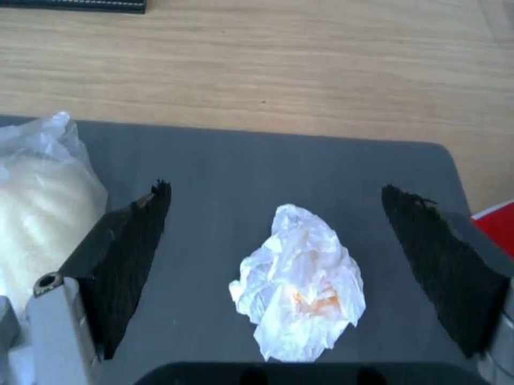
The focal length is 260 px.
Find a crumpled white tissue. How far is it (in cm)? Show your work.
Pixel: (300, 291)
Edges: (247, 316), (347, 249)
Apparent size = √((347 − 247)² + (316 − 249)²) = 120 px
Physical size ≈ 7.9 cm
Distance = focal length × physical size / apparent size = 260 × 7.9 / 120 = 17.1 cm
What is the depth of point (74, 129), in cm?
18.9
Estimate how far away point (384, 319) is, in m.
0.195
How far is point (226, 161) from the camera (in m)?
0.222
